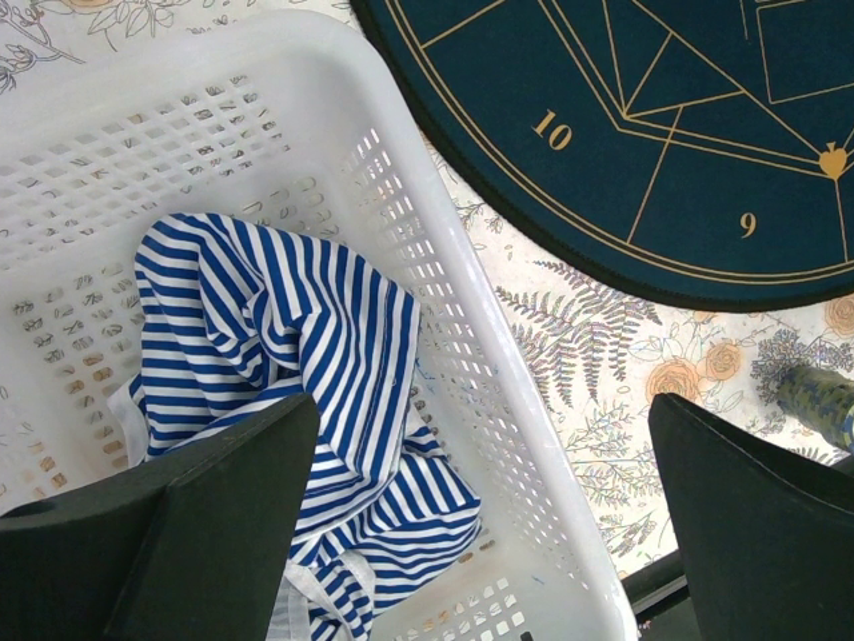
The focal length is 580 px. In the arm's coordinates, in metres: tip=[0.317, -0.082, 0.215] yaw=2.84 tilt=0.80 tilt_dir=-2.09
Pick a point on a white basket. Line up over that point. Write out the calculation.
White basket: pixel (246, 120)
Where the gripper would land: (424, 332)
Gap right in the picture: about -0.081 m
Gap up in the picture: about 0.099 m
Picture right, in the arm's axes = (cos(yaw), sin(yaw)) = (cos(2.84), sin(2.84)) = (-0.955, 0.297)
Picture up, in the arm's axes = (-sin(yaw), cos(yaw)) = (-0.297, -0.955)
Move = gap right * picture right + gap up * picture up = -0.081 * (-0.955, 0.297) + 0.099 * (-0.297, -0.955) = (0.048, -0.119) m
New position = tip + move = (0.317, -0.082) + (0.048, -0.119) = (0.365, -0.201) m
Distance to move = sqrt(0.048^2 + (-0.119)^2) = 0.128 m
Lined up before moving (within 0.02 m)? 0.128 >= 0.02, so no
